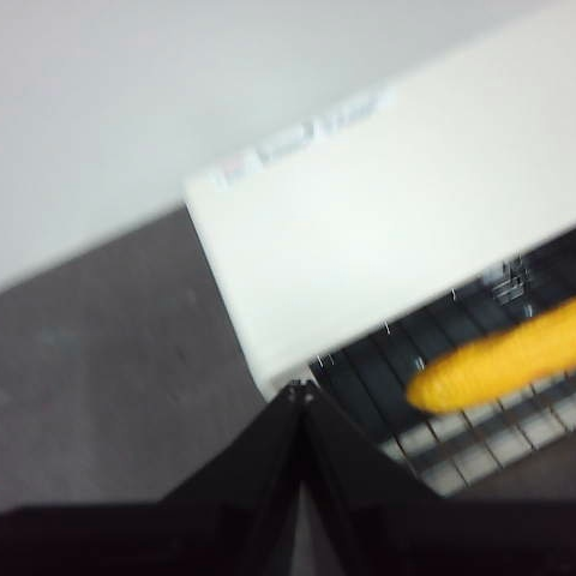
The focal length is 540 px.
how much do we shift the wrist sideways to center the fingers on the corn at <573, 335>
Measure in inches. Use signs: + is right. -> 6.9
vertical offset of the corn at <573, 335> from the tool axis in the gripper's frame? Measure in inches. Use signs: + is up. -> -3.2
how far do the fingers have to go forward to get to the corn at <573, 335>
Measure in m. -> 0.216
